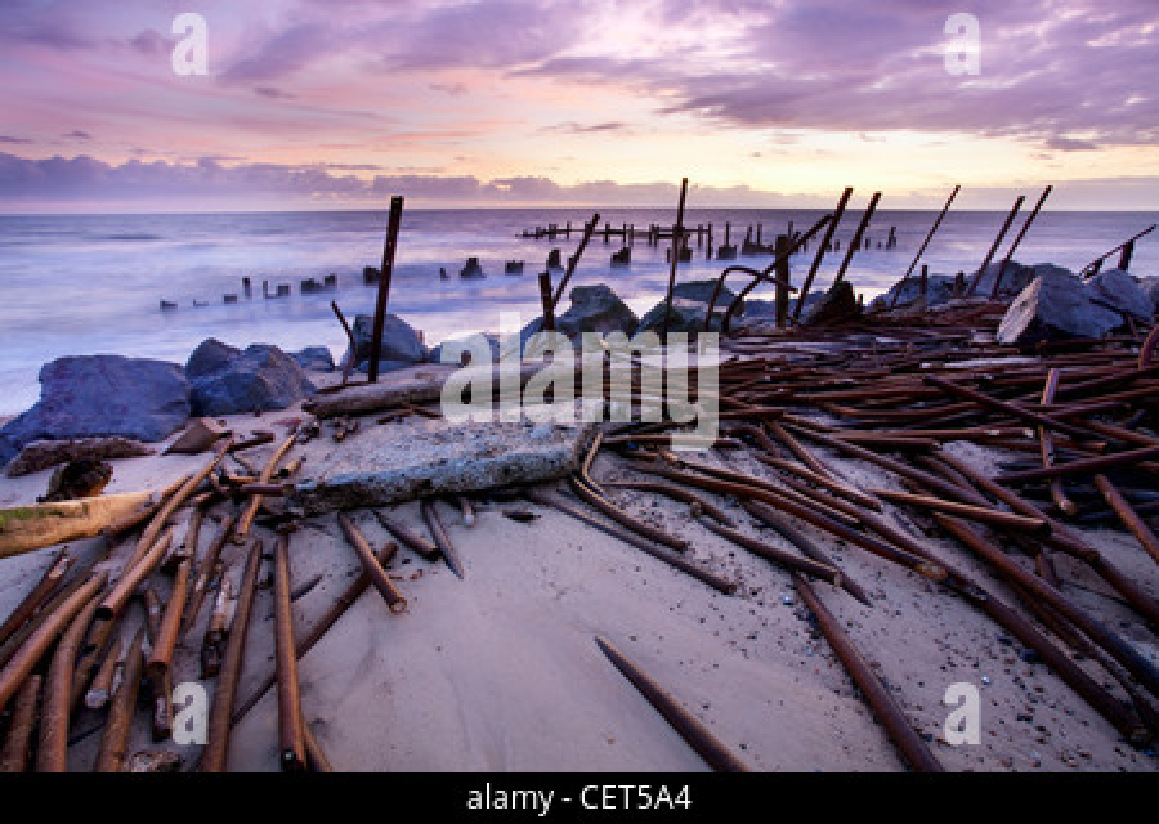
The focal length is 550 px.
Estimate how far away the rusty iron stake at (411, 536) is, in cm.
295.3
